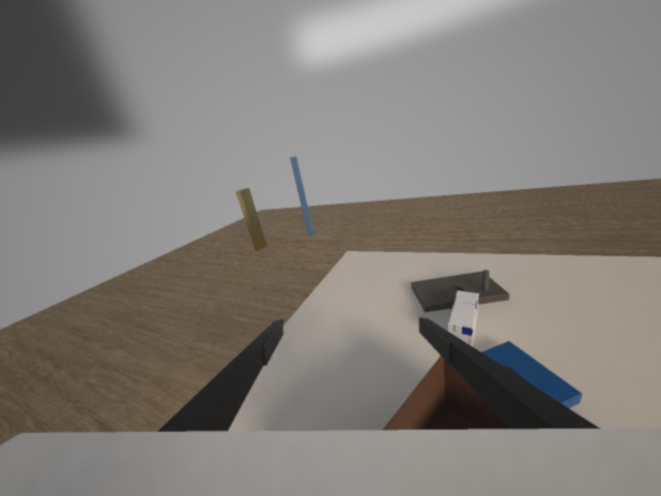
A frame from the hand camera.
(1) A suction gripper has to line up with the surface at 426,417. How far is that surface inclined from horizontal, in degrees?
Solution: 90°
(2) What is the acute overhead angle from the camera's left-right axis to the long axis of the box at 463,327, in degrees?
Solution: 57°
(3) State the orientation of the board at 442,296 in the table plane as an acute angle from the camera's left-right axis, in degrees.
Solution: 0°
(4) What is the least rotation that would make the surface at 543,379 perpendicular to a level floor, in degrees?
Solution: 90°
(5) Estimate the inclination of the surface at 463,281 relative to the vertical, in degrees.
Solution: 89°
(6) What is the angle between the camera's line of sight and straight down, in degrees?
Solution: 68°
